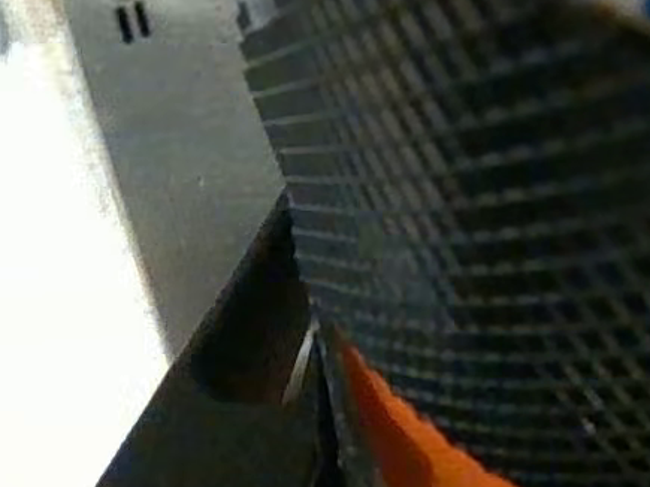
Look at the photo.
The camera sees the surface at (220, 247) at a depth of 0.54 metres.
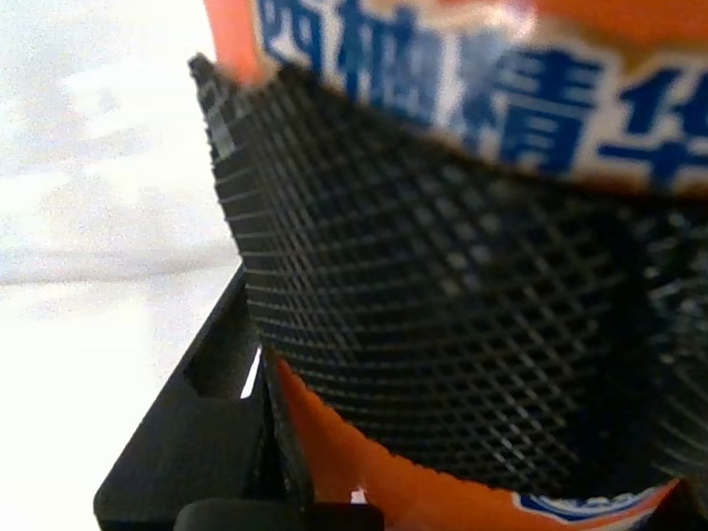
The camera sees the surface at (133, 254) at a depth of 0.45 metres.
